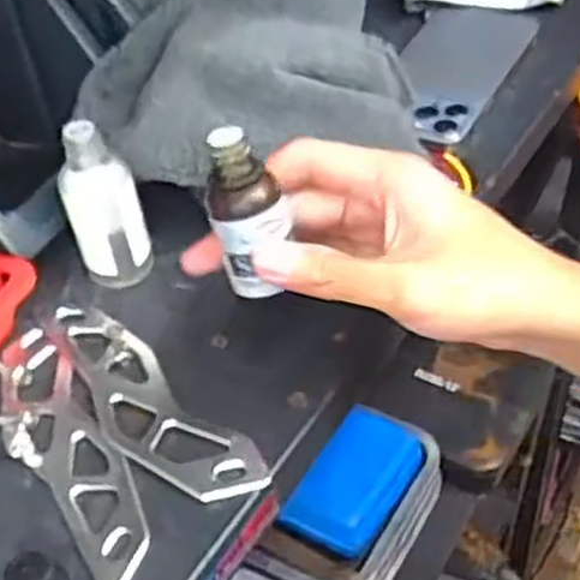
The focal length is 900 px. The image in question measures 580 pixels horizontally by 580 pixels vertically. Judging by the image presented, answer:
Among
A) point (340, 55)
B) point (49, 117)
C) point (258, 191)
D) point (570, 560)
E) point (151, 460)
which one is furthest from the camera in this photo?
point (570, 560)

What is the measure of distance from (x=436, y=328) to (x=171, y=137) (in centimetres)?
17.9

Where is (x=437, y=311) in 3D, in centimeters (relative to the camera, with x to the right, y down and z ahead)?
(6.1, 0.9, 37.1)

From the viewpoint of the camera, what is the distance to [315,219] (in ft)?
1.351

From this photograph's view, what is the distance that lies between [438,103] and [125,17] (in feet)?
0.647

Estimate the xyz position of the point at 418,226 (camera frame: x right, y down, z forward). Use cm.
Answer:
(5.4, -2.6, 37.7)

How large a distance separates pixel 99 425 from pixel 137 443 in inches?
1.00

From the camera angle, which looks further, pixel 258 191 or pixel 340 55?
pixel 340 55

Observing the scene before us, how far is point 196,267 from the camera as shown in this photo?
1.336 ft

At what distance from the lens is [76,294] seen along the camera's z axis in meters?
0.499

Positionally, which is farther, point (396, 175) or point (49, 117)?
point (49, 117)

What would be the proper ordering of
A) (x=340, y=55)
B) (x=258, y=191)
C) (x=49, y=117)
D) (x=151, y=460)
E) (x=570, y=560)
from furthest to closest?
1. (x=570, y=560)
2. (x=49, y=117)
3. (x=340, y=55)
4. (x=151, y=460)
5. (x=258, y=191)

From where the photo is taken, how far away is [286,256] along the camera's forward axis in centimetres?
37.4

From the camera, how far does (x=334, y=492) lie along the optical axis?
0.716 meters

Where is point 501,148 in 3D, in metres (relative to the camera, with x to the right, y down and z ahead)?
(0.131, -0.087, 0.560)

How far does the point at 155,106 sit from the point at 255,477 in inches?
7.83

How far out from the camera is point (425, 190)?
38.4cm

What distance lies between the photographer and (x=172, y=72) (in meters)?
0.477

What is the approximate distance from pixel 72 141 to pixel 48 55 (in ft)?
0.405

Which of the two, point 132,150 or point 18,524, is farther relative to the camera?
point 132,150

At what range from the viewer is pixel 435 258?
37.4 centimetres

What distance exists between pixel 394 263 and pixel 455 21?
355 mm

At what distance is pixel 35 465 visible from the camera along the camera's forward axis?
1.408ft
